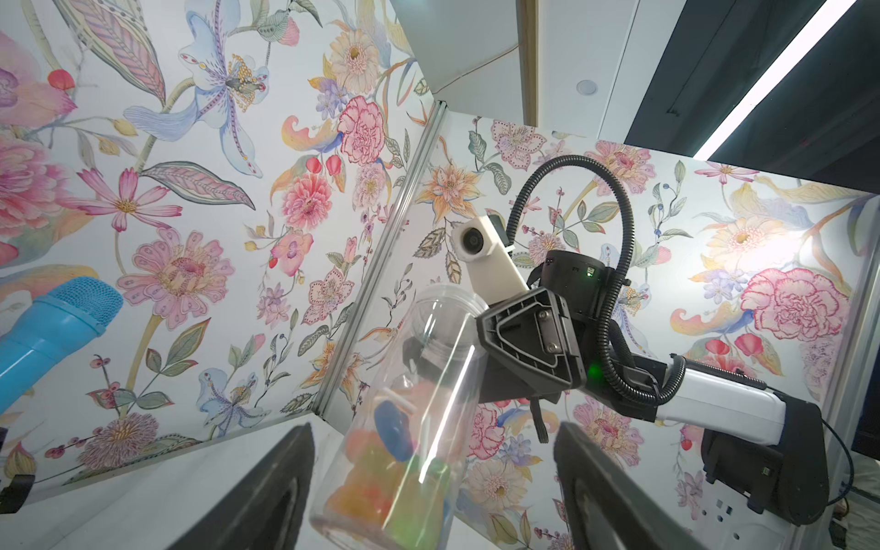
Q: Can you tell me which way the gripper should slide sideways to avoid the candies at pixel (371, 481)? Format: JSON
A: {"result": "right"}
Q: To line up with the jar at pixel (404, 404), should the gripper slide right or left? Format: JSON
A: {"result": "left"}
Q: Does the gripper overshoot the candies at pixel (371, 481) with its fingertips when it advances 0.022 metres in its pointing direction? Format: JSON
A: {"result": true}
